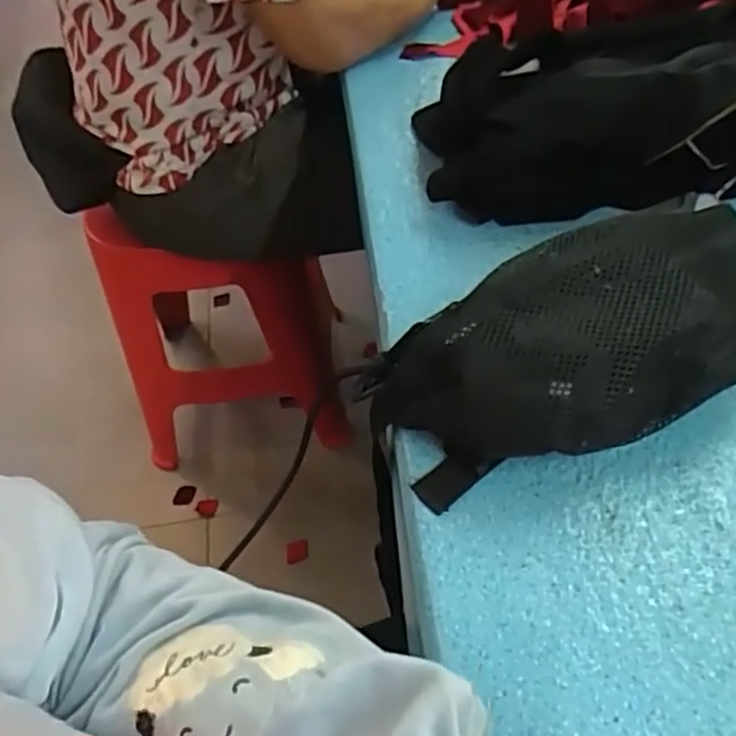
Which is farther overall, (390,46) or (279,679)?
(390,46)

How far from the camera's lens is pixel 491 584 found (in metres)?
0.363

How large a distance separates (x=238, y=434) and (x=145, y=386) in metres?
0.202

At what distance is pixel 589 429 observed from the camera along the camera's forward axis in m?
0.358

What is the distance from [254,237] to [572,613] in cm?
59.5

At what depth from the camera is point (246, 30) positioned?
0.698m

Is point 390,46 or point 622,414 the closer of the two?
point 622,414

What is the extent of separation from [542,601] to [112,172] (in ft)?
2.241

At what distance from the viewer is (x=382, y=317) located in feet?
1.647

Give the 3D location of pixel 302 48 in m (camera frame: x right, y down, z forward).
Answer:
(-0.060, -0.299, 0.662)

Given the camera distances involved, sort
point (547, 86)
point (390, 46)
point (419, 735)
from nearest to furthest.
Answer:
point (419, 735), point (547, 86), point (390, 46)

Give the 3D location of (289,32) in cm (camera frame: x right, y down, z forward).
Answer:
(-7.0, -30.4, 64.4)

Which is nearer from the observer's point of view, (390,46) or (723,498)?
(723,498)

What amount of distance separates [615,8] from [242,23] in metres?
0.358

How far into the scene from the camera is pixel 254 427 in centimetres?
127.1

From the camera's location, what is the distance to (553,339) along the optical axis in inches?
14.29

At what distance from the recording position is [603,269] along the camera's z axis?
0.377 metres

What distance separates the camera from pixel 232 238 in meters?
0.825

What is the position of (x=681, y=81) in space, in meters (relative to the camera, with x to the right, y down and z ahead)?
(0.220, -0.201, 0.474)

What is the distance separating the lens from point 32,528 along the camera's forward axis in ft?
0.936

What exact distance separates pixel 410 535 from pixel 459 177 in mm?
274

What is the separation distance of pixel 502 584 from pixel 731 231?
28.1 centimetres

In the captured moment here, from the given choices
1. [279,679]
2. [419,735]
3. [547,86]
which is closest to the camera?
[419,735]
